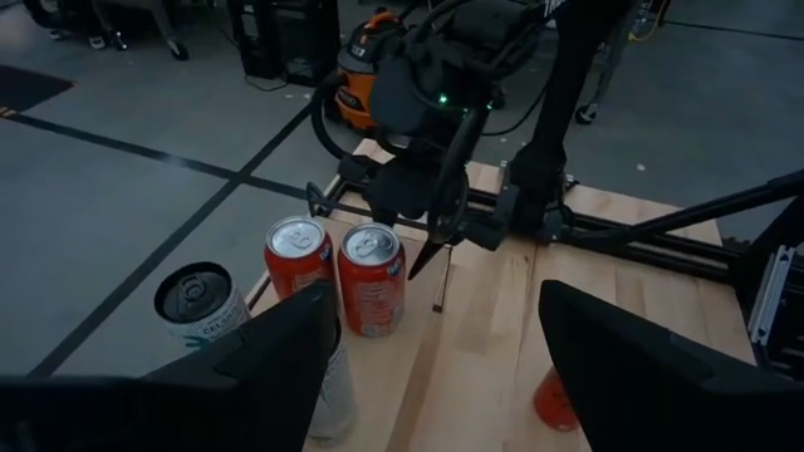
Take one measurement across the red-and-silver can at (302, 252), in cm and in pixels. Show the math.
Real size ~ 6.1 cm
Opposite edges: (266, 264), (331, 243)
Size in the image = sqrt((331 - 266)**2 + (264 - 243)**2) = 68 px
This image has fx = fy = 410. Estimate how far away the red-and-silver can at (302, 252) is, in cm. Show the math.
Distance from the camera = focal length * real size / size in the image = 410 * 6.1 / 68 = 36.8 cm
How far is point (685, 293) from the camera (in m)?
0.677
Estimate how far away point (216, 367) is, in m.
0.061
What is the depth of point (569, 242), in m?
0.743
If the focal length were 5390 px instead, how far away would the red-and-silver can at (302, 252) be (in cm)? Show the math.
Distance from the camera = focal length * real size / size in the image = 5390 * 6.1 / 68 = 483.5 cm
